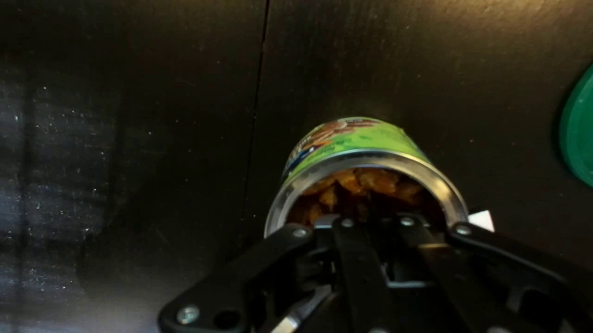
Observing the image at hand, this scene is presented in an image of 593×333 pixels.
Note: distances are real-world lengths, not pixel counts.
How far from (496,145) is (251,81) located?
0.459ft

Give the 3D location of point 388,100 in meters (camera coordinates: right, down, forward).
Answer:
(0.049, -0.037, 0.184)

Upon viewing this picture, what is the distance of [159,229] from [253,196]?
0.070m

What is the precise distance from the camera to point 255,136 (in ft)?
0.648

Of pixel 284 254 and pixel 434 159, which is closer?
pixel 284 254

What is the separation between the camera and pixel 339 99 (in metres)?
0.186

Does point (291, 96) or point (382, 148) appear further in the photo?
point (291, 96)

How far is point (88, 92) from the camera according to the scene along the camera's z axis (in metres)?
0.195

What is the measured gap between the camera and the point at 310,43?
17.7 cm

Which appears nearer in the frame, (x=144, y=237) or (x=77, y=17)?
(x=77, y=17)

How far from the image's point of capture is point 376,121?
18.0 cm

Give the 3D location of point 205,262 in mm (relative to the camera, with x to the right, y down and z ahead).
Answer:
(-64, 64, 232)

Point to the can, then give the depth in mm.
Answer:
[370,139], 144 mm

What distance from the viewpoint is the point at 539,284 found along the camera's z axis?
3.86 inches

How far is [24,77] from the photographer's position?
0.640 ft

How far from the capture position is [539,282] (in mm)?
98

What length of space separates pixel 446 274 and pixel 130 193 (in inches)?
7.64

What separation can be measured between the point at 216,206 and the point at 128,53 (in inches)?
3.98
